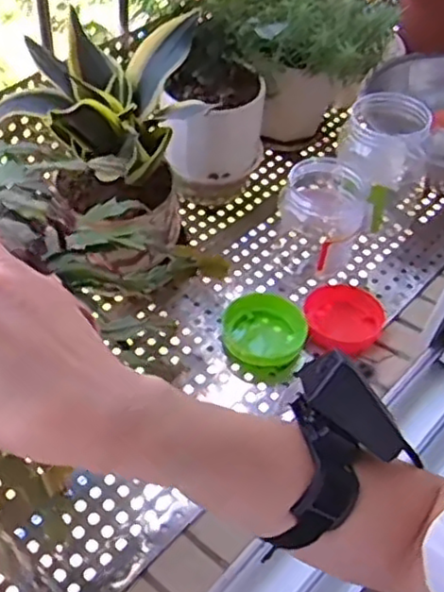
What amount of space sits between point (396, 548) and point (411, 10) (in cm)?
96.2

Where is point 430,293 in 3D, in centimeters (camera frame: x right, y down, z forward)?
(24.9, -0.3, 80.9)

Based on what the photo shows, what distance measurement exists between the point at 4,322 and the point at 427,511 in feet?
0.914

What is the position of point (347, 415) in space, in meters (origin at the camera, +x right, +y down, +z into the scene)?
(0.070, 0.068, 0.375)

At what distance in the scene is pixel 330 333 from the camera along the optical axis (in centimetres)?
75.7

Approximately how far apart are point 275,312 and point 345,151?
19.7cm

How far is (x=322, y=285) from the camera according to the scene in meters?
0.803

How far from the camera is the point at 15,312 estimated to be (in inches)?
11.53

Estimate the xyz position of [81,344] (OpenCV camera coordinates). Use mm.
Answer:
(-65, 22, 307)

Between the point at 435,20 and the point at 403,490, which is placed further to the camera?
the point at 435,20

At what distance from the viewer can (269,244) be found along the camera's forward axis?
2.819 ft

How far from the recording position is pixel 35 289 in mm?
310

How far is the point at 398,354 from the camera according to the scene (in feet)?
2.415

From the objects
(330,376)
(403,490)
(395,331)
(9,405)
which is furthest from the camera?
(395,331)

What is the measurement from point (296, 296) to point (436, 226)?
0.801 feet

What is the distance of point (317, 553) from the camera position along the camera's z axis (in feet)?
1.277

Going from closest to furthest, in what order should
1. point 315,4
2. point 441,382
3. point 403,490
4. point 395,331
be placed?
point 403,490 < point 441,382 < point 395,331 < point 315,4

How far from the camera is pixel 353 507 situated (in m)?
0.385

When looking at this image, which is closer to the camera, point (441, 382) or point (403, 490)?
point (403, 490)

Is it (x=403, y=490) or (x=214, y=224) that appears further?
(x=214, y=224)

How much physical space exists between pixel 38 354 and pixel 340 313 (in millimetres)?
528

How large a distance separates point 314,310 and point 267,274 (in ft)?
0.247

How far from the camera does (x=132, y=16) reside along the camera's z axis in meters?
0.799
